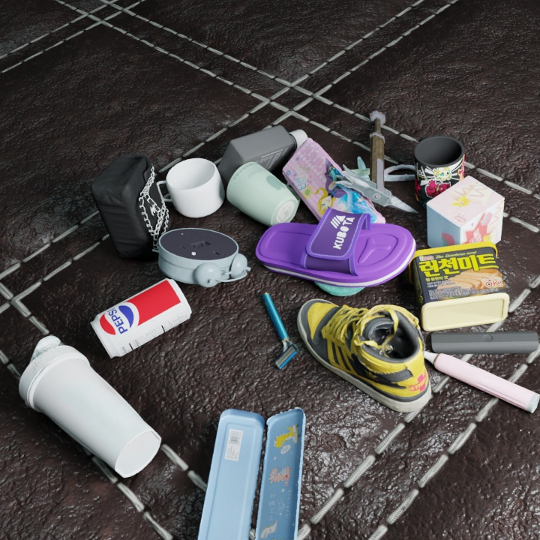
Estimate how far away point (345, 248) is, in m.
0.995
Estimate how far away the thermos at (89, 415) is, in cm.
91.5
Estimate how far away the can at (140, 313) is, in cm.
102.3
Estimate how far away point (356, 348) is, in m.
0.890
